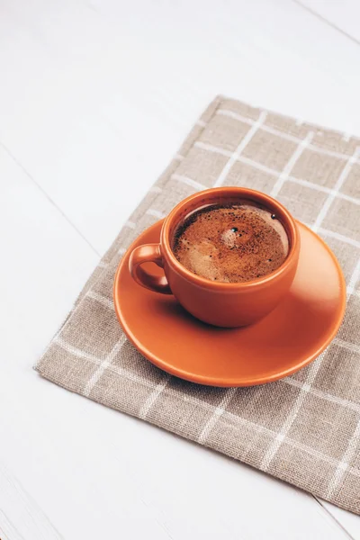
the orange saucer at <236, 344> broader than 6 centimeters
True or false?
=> True
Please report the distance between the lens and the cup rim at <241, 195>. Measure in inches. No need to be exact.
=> Around 22 inches
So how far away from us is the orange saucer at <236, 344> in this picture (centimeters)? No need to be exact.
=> Around 55 centimeters
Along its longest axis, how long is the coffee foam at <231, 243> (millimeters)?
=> Around 68 millimeters
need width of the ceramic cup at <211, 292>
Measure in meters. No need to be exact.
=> Around 0.08 meters
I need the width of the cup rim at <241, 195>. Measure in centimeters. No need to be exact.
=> Around 8 centimeters
